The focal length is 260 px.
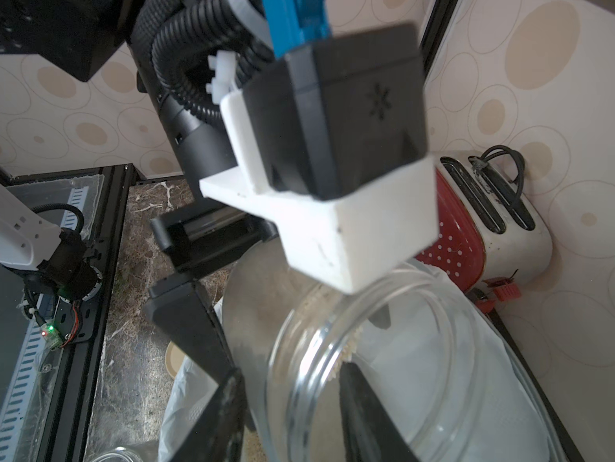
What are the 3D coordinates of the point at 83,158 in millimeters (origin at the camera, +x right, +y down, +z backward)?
(-556, -166, -616)

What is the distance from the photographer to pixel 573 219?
16.39 inches

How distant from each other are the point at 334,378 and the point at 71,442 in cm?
50.8

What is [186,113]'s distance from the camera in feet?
0.420

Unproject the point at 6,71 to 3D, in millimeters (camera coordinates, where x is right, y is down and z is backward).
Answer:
(-552, -271, -446)

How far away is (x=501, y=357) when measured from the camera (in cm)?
21.3

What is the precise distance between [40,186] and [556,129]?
1036 millimetres

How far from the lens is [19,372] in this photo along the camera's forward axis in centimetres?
40.4

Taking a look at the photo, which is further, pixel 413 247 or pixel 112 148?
pixel 112 148

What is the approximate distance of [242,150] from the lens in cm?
6.9

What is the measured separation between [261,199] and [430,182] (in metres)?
0.043

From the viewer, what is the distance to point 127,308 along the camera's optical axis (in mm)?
474

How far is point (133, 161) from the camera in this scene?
2.149ft

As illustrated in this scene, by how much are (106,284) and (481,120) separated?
2.587ft

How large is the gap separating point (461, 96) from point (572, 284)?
0.375 m

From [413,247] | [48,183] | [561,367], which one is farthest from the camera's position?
[48,183]

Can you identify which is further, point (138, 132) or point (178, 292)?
point (138, 132)

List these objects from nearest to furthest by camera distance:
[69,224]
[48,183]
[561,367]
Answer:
[561,367]
[69,224]
[48,183]

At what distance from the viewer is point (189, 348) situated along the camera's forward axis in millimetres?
107

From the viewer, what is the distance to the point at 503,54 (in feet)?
1.549

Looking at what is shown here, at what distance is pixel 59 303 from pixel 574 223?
0.864 meters

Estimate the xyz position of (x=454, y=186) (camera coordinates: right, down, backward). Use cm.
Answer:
(23.0, -6.5, -43.2)

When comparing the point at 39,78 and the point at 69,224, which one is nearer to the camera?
the point at 39,78
